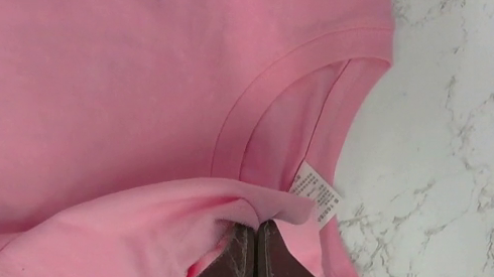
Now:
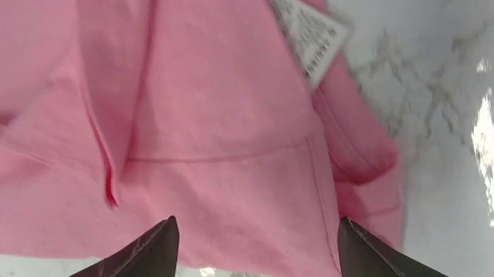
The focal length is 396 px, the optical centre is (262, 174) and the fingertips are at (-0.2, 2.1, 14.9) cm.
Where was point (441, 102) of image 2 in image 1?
[381, 248]
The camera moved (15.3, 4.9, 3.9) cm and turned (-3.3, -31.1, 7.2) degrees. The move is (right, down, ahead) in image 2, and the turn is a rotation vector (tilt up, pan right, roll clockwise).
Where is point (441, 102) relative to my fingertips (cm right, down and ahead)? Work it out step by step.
In image 1: (381, 248)
Lens distortion: small
Corrected for the turn = (381, 248) rotated by (3.3, 31.1, -7.2) degrees = (708, 211)
Disparity in x = 708 − 441 = 267 px
Pixels from centre = 708 − 262 = 446 px
Depth = (focal length × move right − pixels from centre × move ahead) ÷ disparity = (396 × 15.3 − 446 × 3.9) ÷ 267 = (6058.8 − 1739.4) ÷ 267 = 4319.4 ÷ 267 = 16.2 cm
Right of the camera = (x − centre x) × depth ÷ focal length = (441 − 262) × 16.2 ÷ 396 = 7.3 cm
Down from the camera = (y − centre y) × depth ÷ focal length = (102 − 174) × 16.2 ÷ 396 = -2.9 cm
Offset = (right, down, depth) − fingertips = (7.3, -2.9, 16.2) − (-0.2, 2.1, 14.9) = (7.5, -5.0, 1.3) cm
Between the fingers? no
